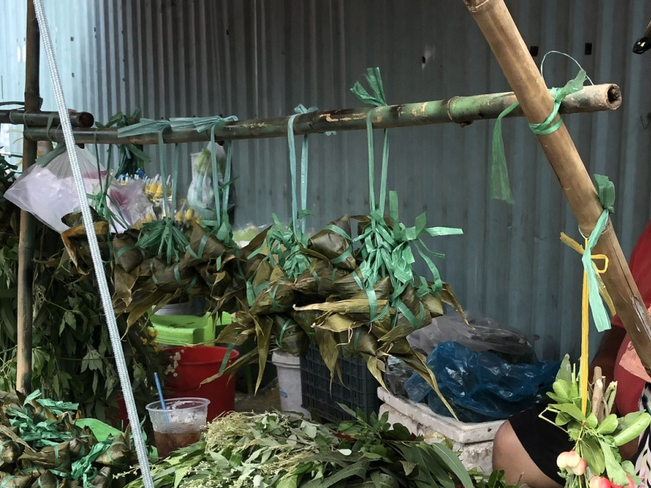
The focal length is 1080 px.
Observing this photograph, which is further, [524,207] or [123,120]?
[524,207]

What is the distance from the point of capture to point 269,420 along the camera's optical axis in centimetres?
235

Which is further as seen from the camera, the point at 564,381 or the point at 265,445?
the point at 265,445

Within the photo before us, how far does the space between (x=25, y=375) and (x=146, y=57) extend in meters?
3.67

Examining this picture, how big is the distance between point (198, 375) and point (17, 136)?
190 centimetres

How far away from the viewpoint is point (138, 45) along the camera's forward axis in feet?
21.8

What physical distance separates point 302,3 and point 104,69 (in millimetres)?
2472

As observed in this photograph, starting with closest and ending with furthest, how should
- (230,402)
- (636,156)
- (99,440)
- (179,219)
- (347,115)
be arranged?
(347,115) → (179,219) → (99,440) → (636,156) → (230,402)

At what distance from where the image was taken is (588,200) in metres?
1.33

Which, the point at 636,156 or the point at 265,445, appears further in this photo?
the point at 636,156

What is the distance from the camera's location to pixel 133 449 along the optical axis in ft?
7.90

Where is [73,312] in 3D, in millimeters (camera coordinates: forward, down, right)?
(3478, 220, -772)

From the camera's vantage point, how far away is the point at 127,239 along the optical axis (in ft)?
7.36

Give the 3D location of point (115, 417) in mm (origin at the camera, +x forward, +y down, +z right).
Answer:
(3891, 616, -730)

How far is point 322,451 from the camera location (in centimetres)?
213

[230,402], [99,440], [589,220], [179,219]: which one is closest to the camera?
[589,220]

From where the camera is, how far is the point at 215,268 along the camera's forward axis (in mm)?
2032

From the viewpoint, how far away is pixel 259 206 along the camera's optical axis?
5.62m

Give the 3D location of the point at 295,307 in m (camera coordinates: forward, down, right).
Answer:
(1.74, 0.10, -0.05)

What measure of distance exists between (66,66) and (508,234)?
4.73 m

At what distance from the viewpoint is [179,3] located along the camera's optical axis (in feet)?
20.1

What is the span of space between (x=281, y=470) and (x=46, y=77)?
6681 millimetres

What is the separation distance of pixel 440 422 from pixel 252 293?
145cm
